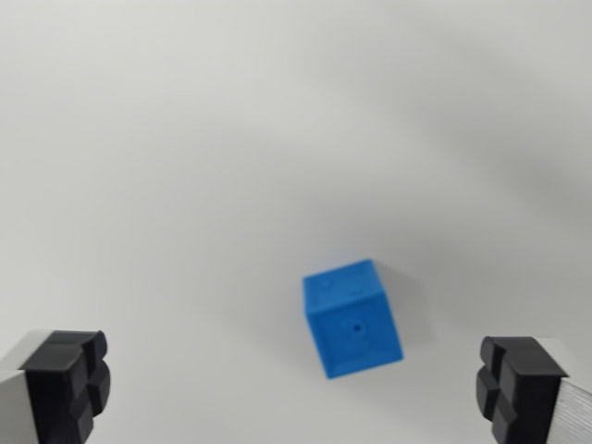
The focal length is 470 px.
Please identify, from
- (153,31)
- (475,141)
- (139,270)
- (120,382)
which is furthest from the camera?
(120,382)

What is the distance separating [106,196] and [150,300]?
8.2cm

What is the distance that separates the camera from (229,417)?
1.247ft

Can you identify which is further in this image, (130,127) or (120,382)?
(120,382)

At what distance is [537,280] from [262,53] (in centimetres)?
25.3

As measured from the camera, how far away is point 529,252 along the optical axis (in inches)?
13.37

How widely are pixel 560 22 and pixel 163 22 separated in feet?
0.802

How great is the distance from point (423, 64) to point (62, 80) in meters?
0.228

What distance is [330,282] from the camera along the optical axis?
32.4cm

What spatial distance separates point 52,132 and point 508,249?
0.322 m

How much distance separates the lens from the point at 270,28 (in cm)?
29.0

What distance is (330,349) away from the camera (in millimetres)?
305

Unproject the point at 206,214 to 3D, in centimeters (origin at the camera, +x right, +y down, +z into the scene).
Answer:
(-6.7, -0.7, 32.7)

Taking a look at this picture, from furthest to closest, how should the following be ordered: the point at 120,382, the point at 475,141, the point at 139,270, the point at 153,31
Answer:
the point at 120,382 → the point at 139,270 → the point at 475,141 → the point at 153,31

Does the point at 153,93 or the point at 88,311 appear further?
the point at 88,311

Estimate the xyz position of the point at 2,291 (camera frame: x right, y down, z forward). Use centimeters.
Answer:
(-21.9, 5.0, 34.3)

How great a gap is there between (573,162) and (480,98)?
0.080m

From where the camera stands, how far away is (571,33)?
0.964 feet

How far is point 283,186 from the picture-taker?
0.322m

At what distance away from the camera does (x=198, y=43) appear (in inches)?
11.51

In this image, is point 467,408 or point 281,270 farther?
point 467,408

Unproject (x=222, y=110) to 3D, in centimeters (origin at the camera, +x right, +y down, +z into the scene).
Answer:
(-5.3, -7.4, 30.5)

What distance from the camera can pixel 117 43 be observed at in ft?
0.957
